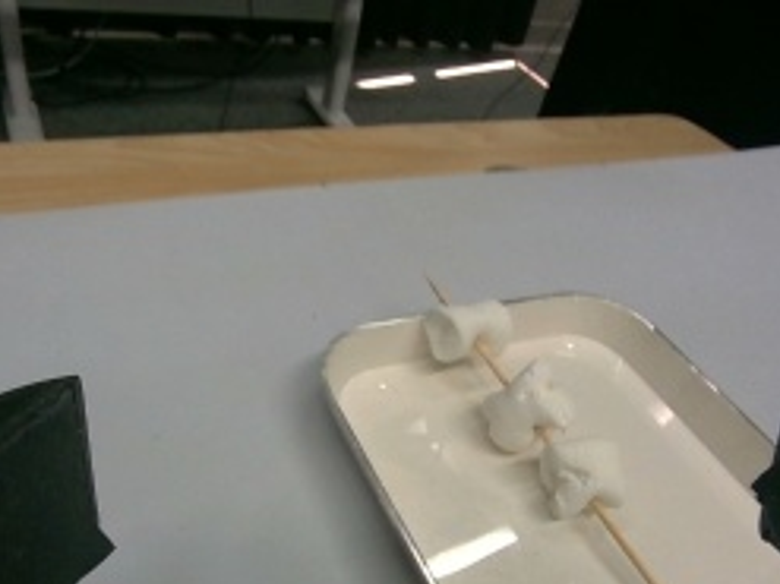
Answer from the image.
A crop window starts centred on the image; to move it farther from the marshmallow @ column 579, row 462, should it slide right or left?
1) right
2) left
2
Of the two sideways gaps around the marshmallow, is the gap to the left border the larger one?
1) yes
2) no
1
